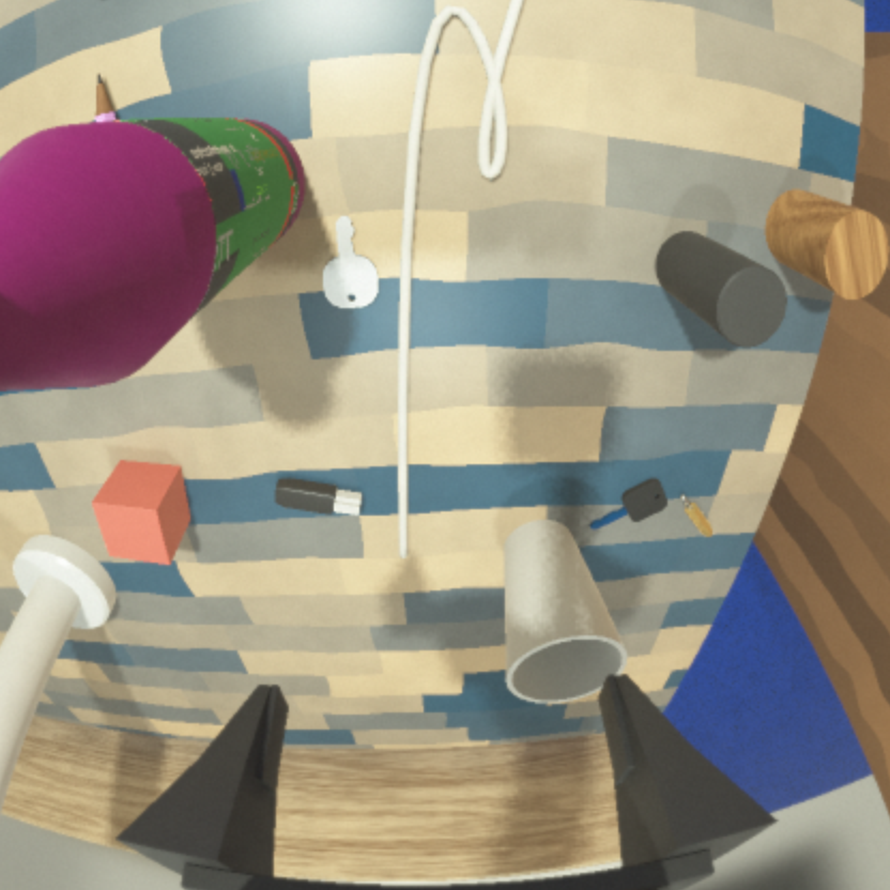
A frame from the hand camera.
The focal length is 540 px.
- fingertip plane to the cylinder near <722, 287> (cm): 12
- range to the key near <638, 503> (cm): 32
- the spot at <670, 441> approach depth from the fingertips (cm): 18
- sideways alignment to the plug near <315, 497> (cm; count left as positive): 7
